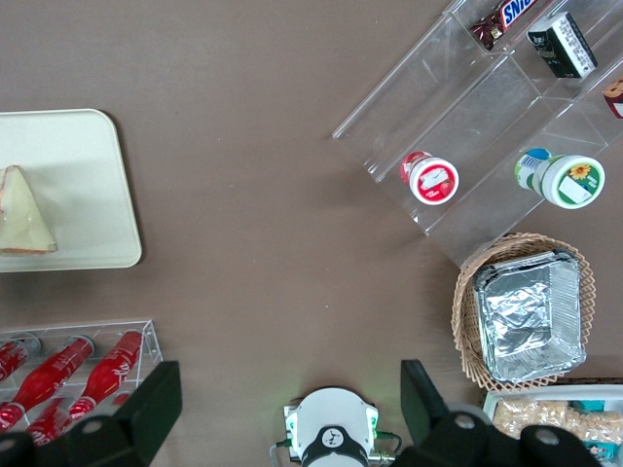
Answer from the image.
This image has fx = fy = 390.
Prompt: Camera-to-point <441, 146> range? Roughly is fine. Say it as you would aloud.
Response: sixty centimetres

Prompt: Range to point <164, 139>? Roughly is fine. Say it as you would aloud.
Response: fifty-nine centimetres

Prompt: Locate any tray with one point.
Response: <89, 186>

